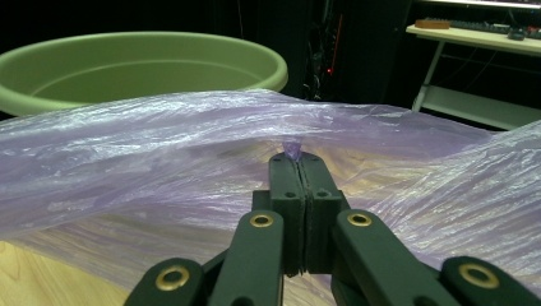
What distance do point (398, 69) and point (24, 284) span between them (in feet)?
5.955

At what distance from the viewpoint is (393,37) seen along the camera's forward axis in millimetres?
1526

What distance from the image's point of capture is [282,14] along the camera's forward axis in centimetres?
152.3

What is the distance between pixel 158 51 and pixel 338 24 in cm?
190.9

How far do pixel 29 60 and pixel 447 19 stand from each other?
1820 mm

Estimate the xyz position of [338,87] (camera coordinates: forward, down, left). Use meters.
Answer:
(2.102, -0.499, -0.522)

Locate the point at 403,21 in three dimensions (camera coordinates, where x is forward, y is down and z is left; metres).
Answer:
(1.451, -0.696, -0.705)

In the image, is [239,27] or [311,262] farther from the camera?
[239,27]

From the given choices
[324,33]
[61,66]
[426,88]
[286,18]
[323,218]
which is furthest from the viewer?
[324,33]

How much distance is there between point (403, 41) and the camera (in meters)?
1.529

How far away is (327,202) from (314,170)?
0.019 metres

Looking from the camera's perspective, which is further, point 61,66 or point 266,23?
point 266,23

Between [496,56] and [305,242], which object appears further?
[496,56]

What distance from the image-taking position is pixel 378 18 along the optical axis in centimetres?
160.4

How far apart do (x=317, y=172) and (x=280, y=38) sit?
1.642 m

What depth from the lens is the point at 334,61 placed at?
2041 millimetres

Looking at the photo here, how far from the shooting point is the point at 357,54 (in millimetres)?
1830

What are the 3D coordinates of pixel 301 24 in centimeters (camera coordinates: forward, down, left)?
(150.9, -70.0, -17.4)

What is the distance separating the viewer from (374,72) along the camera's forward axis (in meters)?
1.709

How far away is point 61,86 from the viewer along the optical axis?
0.253 m

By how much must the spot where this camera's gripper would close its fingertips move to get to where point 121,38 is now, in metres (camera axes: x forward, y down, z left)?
(0.181, -0.128, 0.167)

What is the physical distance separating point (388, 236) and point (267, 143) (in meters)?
0.078

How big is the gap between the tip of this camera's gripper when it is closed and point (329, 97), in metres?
2.173

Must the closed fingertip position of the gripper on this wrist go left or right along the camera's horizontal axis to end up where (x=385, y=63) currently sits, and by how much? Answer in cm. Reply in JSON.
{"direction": "right", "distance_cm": 66.7}

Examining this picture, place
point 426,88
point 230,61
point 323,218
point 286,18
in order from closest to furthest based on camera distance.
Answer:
point 323,218 → point 230,61 → point 286,18 → point 426,88

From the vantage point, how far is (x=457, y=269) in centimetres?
5.5

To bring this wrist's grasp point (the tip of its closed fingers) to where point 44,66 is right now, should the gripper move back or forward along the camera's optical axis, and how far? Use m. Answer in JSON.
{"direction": "forward", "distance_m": 0.124}
